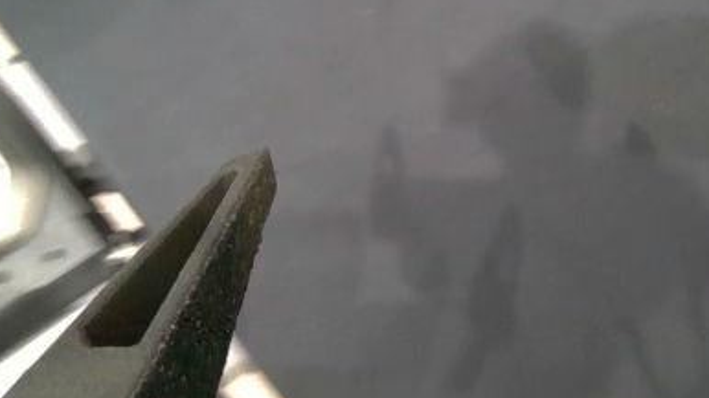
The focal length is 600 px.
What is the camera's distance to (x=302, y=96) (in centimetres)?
27.1

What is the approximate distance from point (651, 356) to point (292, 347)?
0.556 feet

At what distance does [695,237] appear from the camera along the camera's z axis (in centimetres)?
23.1

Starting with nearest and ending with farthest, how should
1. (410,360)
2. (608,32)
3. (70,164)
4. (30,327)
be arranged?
(608,32) < (410,360) < (70,164) < (30,327)

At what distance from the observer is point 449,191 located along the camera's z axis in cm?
26.0

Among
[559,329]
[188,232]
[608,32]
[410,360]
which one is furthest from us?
[410,360]

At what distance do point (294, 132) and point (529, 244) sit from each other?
0.116 meters

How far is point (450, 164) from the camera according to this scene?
0.844 ft

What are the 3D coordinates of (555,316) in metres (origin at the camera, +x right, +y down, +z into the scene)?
(0.090, 0.053, 0.257)

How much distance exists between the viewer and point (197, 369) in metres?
0.093

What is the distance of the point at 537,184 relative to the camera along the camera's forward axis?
24.7 centimetres

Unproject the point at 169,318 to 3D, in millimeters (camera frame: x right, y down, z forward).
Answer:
(-24, 16, 86)

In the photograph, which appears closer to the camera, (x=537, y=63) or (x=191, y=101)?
(x=537, y=63)

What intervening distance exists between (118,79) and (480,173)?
0.175 metres

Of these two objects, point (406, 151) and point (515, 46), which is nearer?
point (515, 46)

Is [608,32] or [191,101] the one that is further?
[191,101]

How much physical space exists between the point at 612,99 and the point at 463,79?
62 millimetres

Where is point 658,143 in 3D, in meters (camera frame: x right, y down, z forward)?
(0.124, -0.023, 0.228)

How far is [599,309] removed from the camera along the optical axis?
0.250 meters

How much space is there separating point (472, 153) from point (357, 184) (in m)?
0.055

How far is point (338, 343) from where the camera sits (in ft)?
0.967

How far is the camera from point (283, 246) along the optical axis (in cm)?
29.1

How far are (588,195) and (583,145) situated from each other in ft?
0.070
